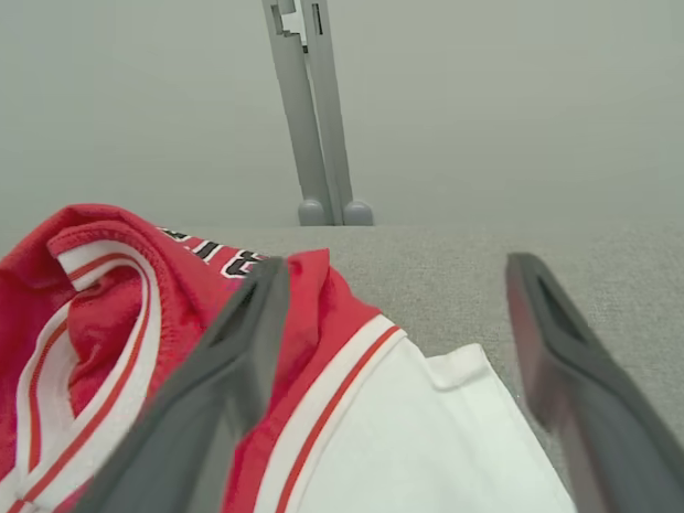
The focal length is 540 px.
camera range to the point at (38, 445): 217 mm
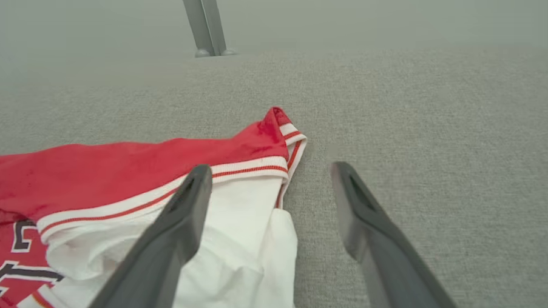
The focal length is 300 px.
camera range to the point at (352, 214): 86 mm
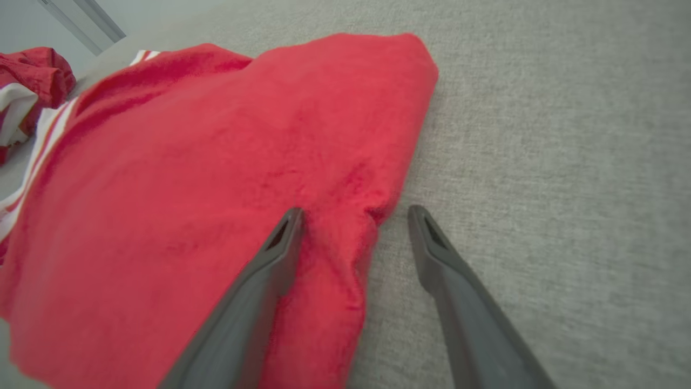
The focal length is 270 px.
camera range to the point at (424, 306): 90 mm
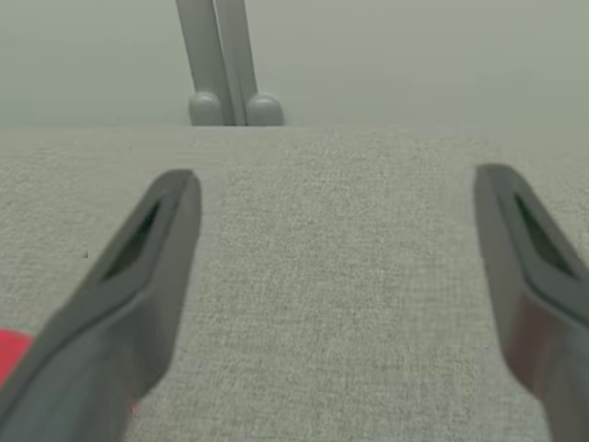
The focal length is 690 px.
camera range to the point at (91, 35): 756 mm
